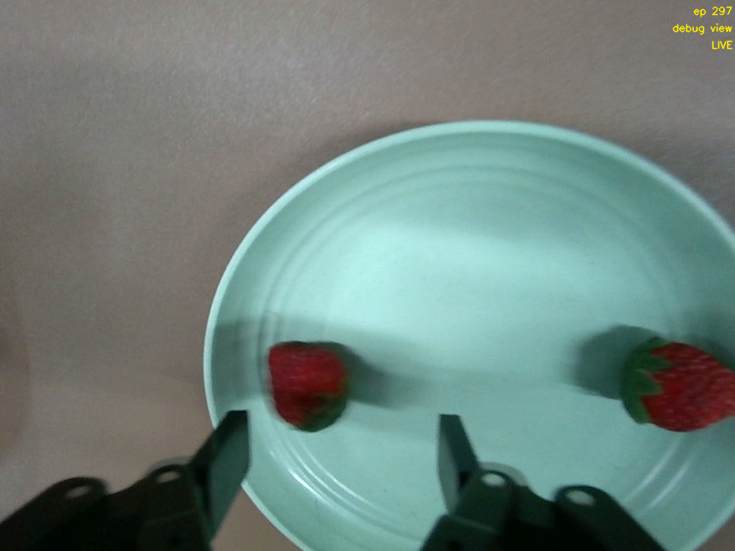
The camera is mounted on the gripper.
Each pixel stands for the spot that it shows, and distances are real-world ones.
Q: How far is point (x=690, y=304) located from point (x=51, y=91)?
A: My estimate is 0.248 metres.
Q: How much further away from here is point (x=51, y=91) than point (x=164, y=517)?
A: 0.081 metres more distance.
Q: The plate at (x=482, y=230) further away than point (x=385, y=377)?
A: No.
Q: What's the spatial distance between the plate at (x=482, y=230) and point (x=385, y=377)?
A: About 0.072 metres, straight-line.
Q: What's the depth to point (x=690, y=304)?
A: It's about 0.152 metres away.
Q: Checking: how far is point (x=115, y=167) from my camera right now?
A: About 0.177 metres from the camera.
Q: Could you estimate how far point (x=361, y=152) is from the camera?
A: 0.141 metres or so.
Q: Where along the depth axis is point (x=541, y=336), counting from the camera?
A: Estimated at 0.170 metres.
